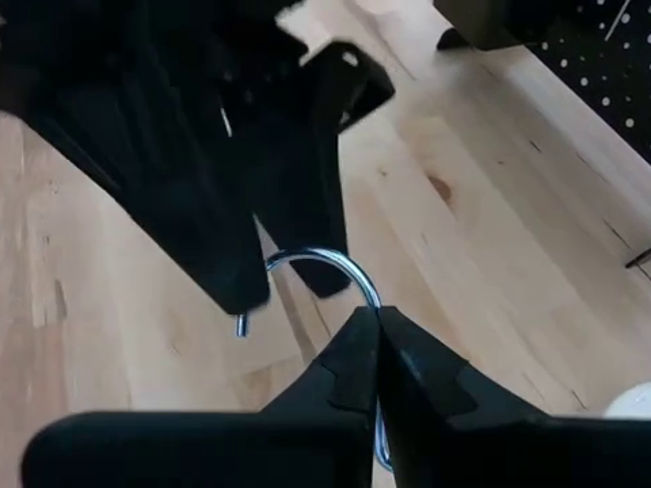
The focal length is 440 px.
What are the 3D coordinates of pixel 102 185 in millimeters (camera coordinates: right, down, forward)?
(-55, -15, 108)

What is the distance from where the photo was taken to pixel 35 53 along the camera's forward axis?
95 mm

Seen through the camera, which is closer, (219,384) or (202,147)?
(202,147)

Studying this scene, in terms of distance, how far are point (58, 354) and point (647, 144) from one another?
0.401 meters

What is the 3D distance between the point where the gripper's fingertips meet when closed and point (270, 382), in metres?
0.141

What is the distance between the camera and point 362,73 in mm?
154

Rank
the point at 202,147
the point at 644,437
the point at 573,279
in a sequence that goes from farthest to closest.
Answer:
the point at 573,279 > the point at 202,147 > the point at 644,437

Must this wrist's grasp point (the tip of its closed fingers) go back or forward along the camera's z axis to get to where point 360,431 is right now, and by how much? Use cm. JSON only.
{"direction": "back", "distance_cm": 7.4}

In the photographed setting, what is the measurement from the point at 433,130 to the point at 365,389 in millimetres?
319

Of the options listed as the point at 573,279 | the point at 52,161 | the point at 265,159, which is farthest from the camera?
the point at 52,161

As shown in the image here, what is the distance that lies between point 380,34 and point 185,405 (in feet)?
1.216

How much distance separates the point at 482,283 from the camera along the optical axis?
273 mm

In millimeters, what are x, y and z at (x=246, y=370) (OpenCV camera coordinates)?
(-43, 68, 236)

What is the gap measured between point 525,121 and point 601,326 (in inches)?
7.25

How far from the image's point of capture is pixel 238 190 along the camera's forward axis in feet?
0.340

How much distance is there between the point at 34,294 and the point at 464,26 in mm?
349

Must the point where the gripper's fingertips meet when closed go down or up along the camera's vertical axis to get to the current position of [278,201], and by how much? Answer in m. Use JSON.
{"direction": "up", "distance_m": 0.033}

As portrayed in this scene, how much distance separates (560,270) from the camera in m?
0.283

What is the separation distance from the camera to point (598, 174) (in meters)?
0.334

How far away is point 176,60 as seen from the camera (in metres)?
0.099

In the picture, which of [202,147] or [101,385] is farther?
[101,385]

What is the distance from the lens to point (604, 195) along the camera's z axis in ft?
1.056

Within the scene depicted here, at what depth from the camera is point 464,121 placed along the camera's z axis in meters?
0.359

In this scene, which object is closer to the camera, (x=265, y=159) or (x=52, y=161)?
(x=265, y=159)

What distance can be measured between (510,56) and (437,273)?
266 millimetres

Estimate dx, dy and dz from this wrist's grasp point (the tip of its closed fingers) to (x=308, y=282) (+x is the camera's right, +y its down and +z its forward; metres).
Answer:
(-0.018, -0.007, 0.027)

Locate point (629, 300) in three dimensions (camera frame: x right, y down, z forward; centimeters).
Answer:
(19.4, 3.6, 27.3)
